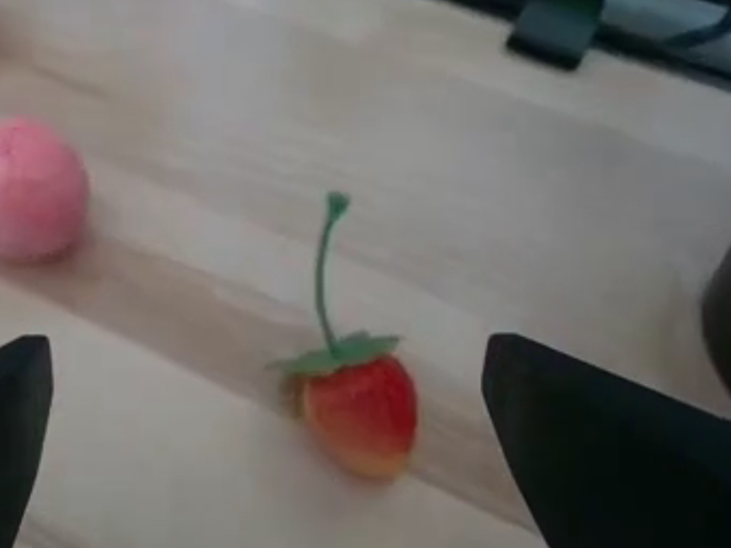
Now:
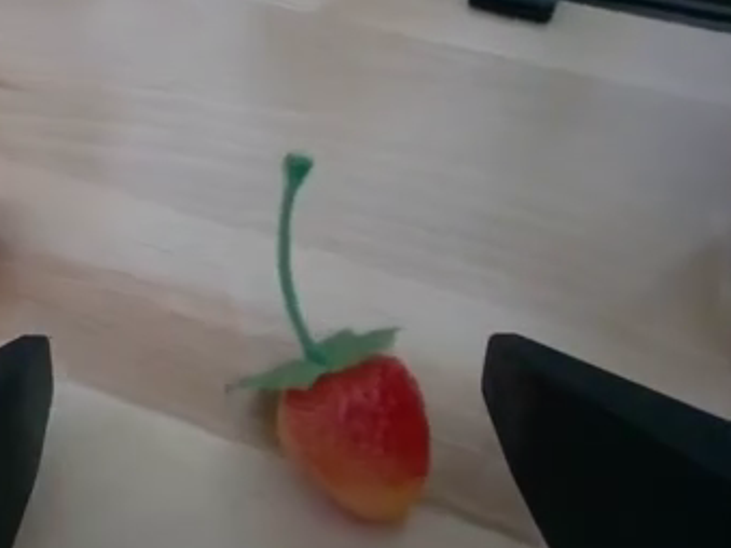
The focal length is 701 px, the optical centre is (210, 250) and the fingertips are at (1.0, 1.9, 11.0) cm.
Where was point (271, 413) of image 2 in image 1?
[298, 391]
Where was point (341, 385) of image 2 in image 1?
[354, 375]
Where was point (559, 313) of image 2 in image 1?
[539, 329]
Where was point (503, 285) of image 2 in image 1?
[495, 303]
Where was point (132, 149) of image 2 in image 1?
[201, 160]
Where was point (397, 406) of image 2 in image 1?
[395, 396]
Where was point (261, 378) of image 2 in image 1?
[292, 362]
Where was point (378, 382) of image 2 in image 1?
[382, 377]
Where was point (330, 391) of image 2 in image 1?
[345, 379]
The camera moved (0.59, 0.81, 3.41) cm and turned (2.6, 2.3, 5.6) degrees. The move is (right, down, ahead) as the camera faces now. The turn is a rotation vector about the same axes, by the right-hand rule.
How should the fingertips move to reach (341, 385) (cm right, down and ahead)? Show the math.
Match in image 1: (354, 375)
Lens distortion: small
Without the rotation = (354, 375) rotated by (-2.6, -2.3, -5.6) degrees = (339, 394)
Shift in y = 394 - 385 = 9 px, too small to triangulate
Estimated depth: about 10.7 cm
Right of the camera = (x - centre x) * depth / focal length = (341 - 210) * 10.7 / 701 = 2.0 cm
Down from the camera = (y - centre y) * depth / focal length = (385 - 250) * 10.7 / 701 = 2.1 cm
Offset = (right, down, depth) - fingertips = (2.0, 2.1, 10.7) - (1.0, 1.9, 11.0) = (1.0, 0.2, -0.3) cm
Between the fingers? yes
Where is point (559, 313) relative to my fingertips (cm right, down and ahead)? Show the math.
Match in image 1: (539, 329)
Lens distortion: small
Without the rotation = (539, 329) rotated by (-2.6, -2.3, -5.6) degrees = (514, 329)
Shift in x = 514 - 559 = -45 px
Pixels from centre = 514 - 210 = 304 px
Depth = (focal length * move right - pixels from centre * move ahead) / shift = (701 * 0.59 - 304 * 3.41) / (-45) = (413.59 - 1036.64) / (-45) = -623.05 / (-45) = 13.8 cm
Right of the camera = (x - centre x) * depth / focal length = (559 - 210) * 13.8 / 701 = 6.9 cm
Down from the camera = (y - centre y) * depth / focal length = (313 - 250) * 13.8 / 701 = 1.2 cm
Offset = (right, down, depth) - fingertips = (6.9, 1.2, 13.8) - (1.0, 1.9, 11.0) = (5.9, -0.7, 2.8) cm
Between the fingers? no
